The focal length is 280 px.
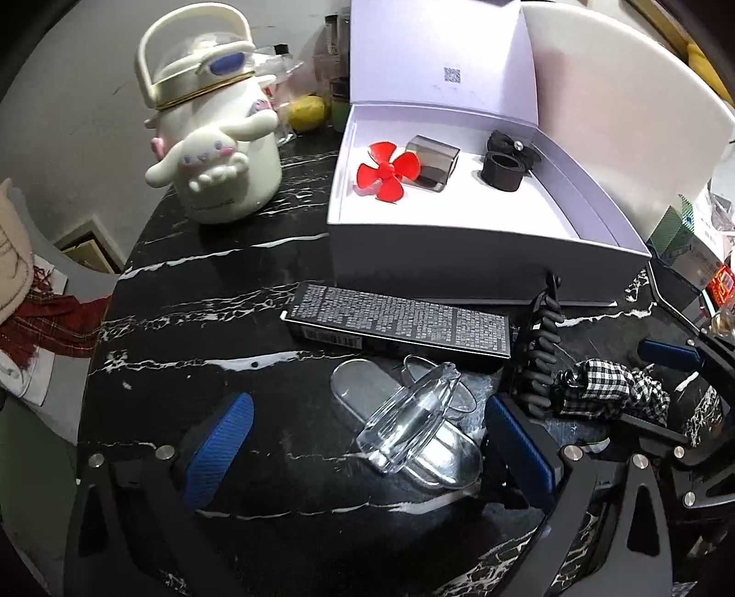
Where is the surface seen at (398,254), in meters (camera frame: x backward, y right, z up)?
(-0.137, 0.016, 0.028)

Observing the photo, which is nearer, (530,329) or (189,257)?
(530,329)

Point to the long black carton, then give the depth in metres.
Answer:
[400, 321], 0.139 metres

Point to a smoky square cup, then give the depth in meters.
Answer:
[433,161], 0.215 meters

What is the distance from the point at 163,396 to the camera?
13.4 cm

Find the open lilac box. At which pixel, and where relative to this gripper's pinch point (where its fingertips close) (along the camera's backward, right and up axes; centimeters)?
[482, 248], offset (0.0, 5.8, 6.6)

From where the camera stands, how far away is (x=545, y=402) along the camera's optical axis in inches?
4.11

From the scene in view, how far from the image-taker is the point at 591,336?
0.152m

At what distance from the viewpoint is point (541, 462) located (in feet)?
0.204

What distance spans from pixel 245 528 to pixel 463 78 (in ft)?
1.382

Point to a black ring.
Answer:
[502, 170]

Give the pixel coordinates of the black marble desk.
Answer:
(206, 331)

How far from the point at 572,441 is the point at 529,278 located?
0.100 m

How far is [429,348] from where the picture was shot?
0.134 metres

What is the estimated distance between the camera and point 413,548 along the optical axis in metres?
0.093

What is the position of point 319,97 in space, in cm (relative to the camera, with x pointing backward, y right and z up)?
(-31.0, -6.5, 30.1)

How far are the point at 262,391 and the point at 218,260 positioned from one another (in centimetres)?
11.6

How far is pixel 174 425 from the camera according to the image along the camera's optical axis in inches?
4.91

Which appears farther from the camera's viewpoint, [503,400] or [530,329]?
[530,329]

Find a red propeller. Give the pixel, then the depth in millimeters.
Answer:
(388, 170), 208 millimeters

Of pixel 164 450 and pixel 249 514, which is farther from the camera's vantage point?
pixel 249 514

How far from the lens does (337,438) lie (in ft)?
0.412

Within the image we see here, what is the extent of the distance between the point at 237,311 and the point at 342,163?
0.379 ft
